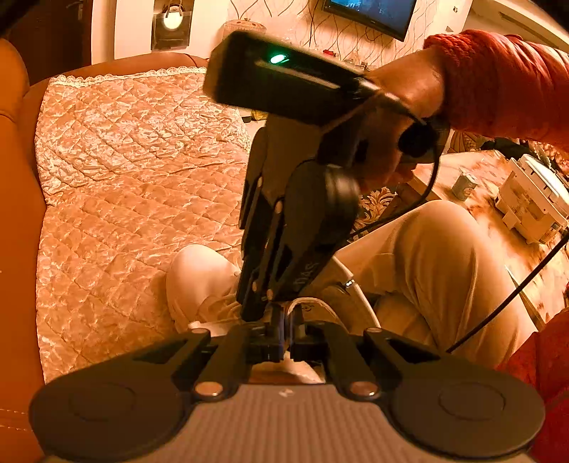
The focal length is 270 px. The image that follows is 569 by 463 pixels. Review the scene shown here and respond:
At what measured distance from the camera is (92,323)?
27.8 centimetres

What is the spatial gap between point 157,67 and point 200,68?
0.416ft

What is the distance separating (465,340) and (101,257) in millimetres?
503

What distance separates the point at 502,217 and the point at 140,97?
3.248ft

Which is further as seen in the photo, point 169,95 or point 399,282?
point 169,95

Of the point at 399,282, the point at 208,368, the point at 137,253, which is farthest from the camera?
the point at 137,253

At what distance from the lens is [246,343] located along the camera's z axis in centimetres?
8.6

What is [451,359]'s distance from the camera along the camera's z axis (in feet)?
0.213

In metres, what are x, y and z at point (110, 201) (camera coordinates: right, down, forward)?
(-0.338, -0.088, 0.419)

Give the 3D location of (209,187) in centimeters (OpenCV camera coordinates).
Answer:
(-14.9, -11.5, 48.6)

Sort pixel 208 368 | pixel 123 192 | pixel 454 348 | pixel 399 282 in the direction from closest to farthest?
pixel 208 368 → pixel 454 348 → pixel 399 282 → pixel 123 192

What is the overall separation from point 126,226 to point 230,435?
1.444 feet

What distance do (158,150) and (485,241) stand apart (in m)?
0.621

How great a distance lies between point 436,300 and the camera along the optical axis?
0.256 m

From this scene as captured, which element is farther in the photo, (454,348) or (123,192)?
(123,192)

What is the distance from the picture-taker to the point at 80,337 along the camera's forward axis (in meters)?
0.260

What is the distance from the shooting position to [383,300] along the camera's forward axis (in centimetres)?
34.0

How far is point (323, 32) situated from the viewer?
5.006 ft

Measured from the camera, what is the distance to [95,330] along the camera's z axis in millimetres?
274

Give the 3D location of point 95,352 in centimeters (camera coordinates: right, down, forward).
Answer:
(-25.1, 13.6, 25.6)

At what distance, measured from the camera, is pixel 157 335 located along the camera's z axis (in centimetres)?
29.5

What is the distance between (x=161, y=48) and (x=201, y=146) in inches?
45.59

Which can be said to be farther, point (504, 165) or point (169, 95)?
point (504, 165)
